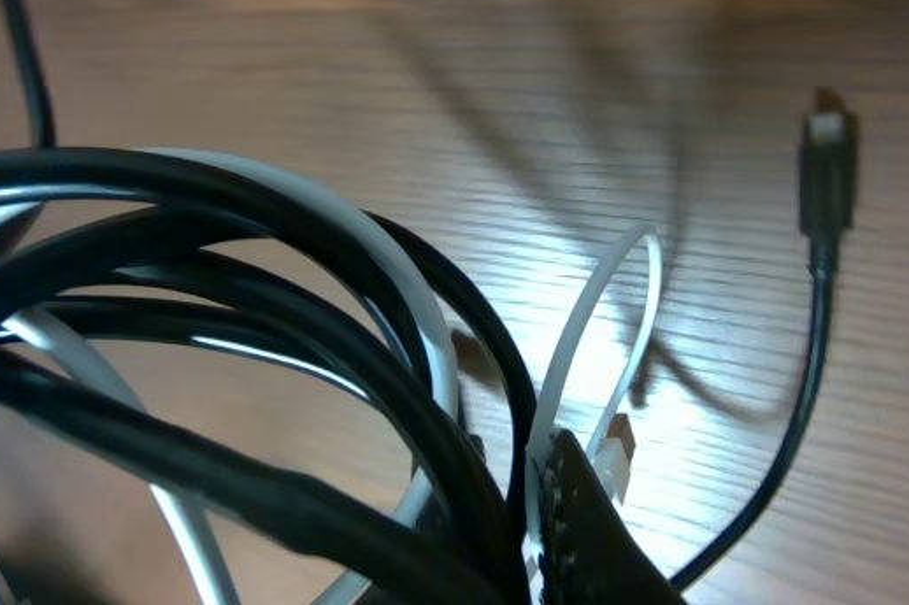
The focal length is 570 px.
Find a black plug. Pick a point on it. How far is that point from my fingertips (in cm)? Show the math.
Where the fingertips would meet: pixel (502, 496), depth ~ 9.5 cm
Black plug: pixel (830, 130), depth ~ 12.6 cm
Forward = object depth - fingertip depth = 12.6 - 9.5 = 3.1 cm
Right of the fingertips ~ 7.3 cm
Down from the fingertips ~ -7.0 cm
Distance = sqrt(forward**2 + right**2 + down**2) = sqrt(3.1**2 + 7.3**2 + (-7.0)**2) = 10.6 cm
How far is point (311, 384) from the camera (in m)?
0.223
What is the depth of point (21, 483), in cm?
36.2
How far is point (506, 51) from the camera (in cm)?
14.5
